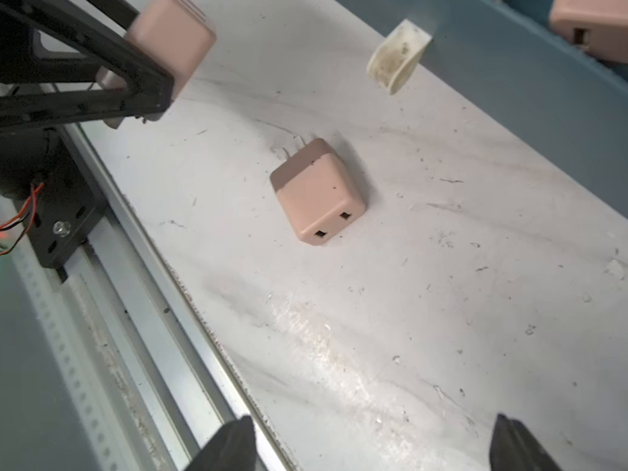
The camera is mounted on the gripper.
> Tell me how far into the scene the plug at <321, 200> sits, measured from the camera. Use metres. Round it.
0.23
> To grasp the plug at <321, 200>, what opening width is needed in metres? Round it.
0.04
